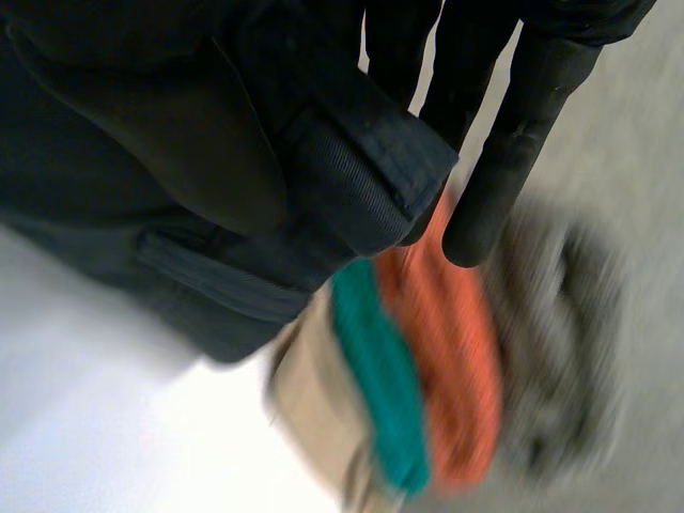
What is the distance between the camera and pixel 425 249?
0.24 meters

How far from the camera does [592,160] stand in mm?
572

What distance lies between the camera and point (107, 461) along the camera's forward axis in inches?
6.80

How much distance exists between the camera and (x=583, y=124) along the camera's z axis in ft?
1.83

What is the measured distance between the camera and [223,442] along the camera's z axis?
228mm

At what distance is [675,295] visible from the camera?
60.9 centimetres

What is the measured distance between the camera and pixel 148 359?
200 mm

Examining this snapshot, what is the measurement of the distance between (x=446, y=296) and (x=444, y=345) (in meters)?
0.03

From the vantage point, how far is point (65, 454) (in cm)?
16.0

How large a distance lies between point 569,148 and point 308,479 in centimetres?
53.6

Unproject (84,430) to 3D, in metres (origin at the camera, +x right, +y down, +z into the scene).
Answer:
(-0.102, 0.071, 0.168)

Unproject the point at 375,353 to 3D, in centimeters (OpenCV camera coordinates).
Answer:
(2.3, 6.2, 26.2)

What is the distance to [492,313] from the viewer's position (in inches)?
9.17

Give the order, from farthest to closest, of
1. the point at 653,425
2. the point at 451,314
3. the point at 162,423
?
the point at 653,425 > the point at 451,314 > the point at 162,423

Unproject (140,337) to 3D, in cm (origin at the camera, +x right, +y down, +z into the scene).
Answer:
(-9.4, 4.0, 19.9)

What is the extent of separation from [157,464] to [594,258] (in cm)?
22.7

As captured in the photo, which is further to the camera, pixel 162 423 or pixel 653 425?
pixel 653 425

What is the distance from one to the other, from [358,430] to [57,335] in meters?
0.19

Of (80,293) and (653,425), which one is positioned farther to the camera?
(653,425)

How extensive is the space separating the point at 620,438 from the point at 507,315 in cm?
71.1

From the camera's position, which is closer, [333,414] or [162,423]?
[162,423]

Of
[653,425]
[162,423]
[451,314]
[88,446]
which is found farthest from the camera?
[653,425]

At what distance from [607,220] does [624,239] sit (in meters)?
0.04
